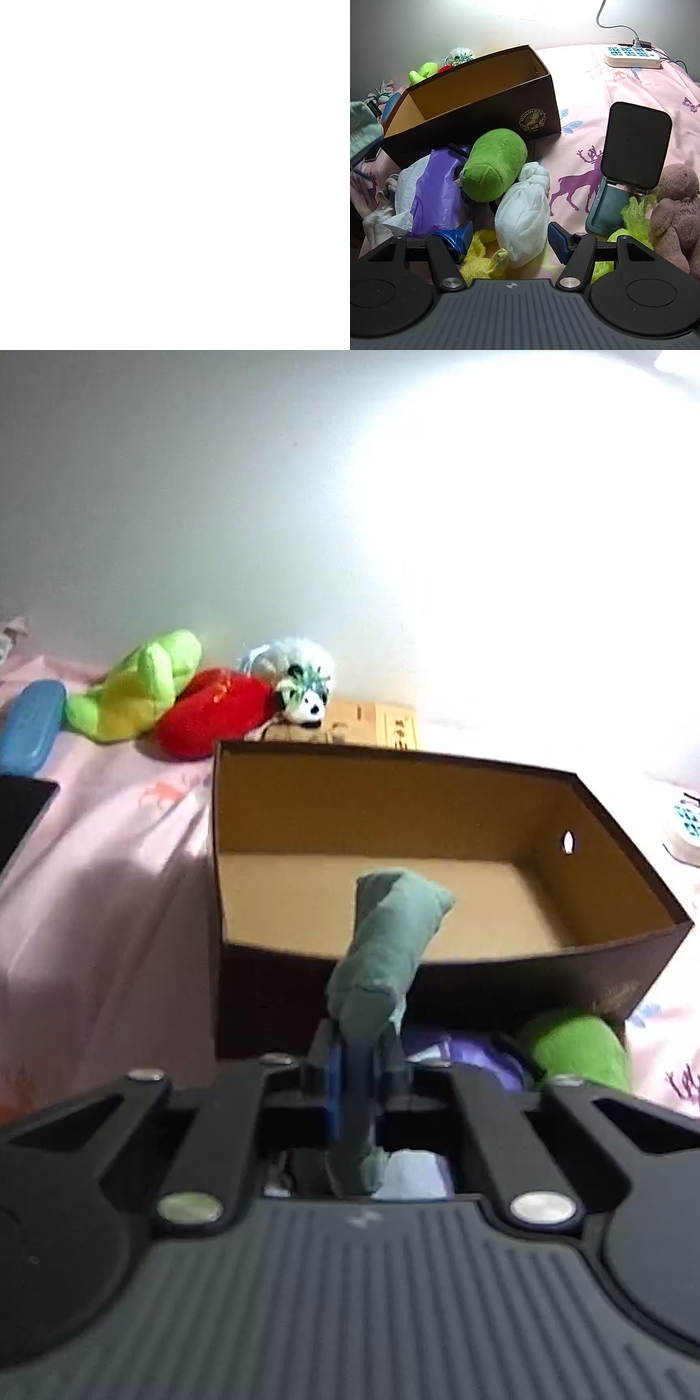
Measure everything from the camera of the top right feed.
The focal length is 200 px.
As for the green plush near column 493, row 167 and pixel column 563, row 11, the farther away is pixel column 563, row 11.
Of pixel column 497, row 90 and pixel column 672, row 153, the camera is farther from pixel column 497, row 90.
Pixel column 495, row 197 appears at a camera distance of 221mm.
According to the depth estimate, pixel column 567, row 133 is 337mm from the camera.
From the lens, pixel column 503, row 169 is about 228mm away.
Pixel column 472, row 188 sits 211mm from the camera.
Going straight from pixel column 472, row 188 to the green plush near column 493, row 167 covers 33mm.
